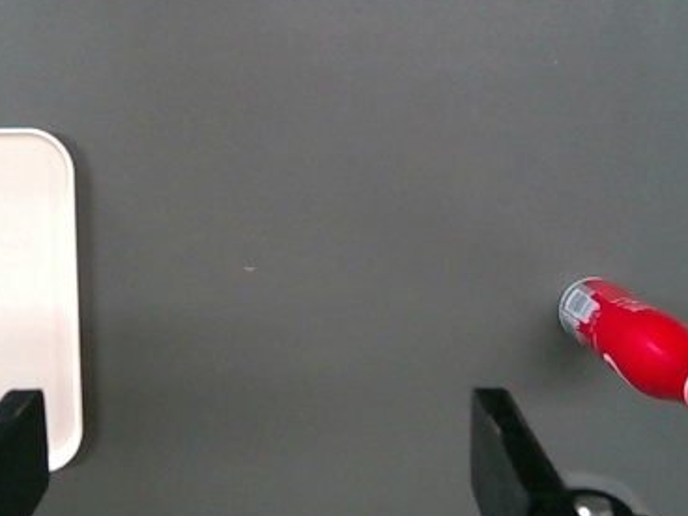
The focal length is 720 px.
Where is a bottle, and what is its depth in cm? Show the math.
Location: (647, 344)
Edges: (635, 388), (680, 321)
Apparent size = √((680 − 635)² + (388 − 321)²) = 81 px
Actual size ≈ 5.1 cm
Distance from the camera = focal length × actual size / apparent size = 720 × 5.1 / 81 = 45.3 cm
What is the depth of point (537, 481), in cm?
10.5
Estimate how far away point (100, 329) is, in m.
0.560
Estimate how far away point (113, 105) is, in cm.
54.9
